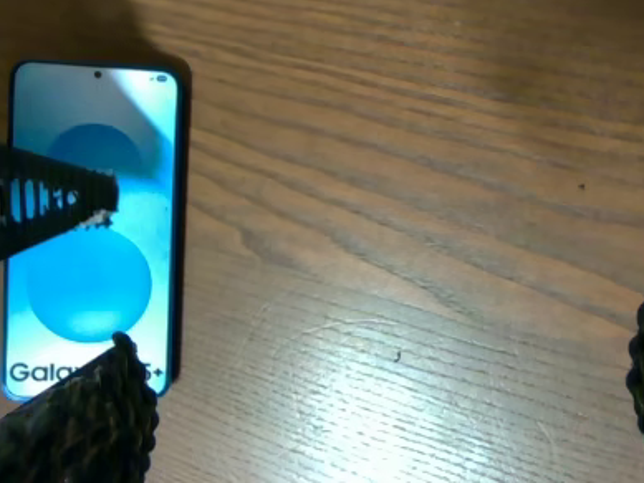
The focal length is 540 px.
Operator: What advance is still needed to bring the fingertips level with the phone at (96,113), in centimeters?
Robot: 16.6 centimeters
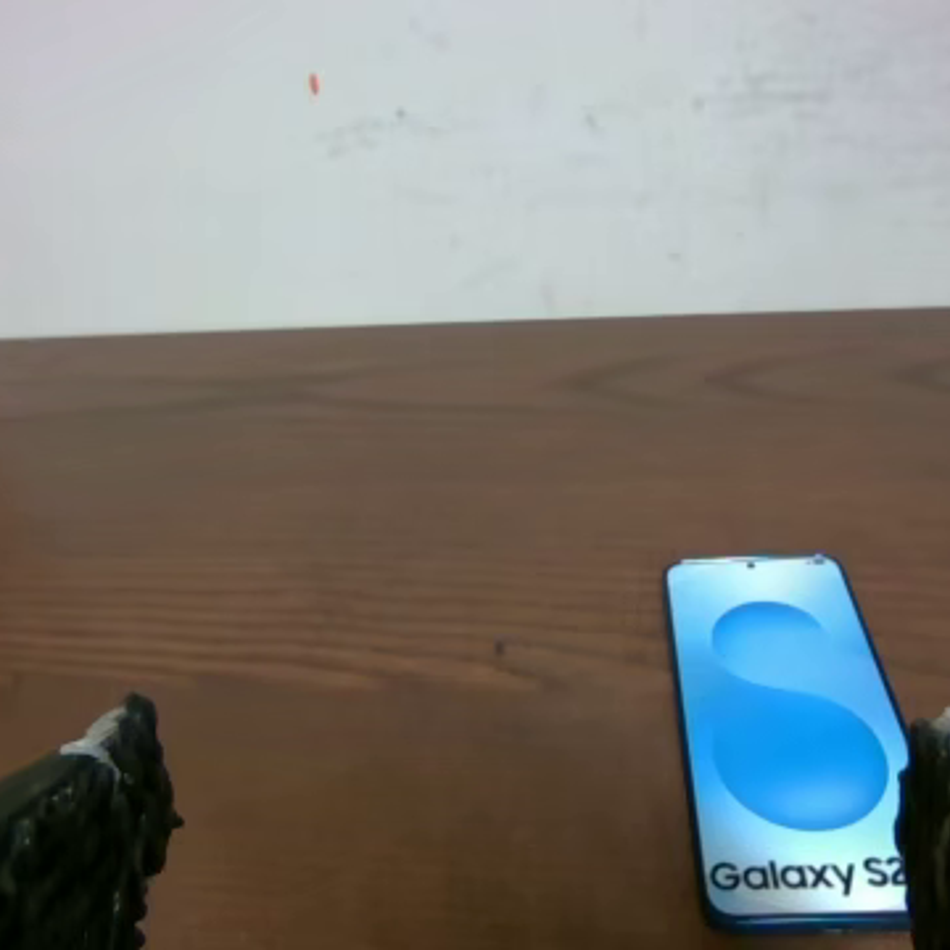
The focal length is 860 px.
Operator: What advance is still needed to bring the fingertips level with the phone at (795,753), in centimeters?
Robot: 14.3 centimeters
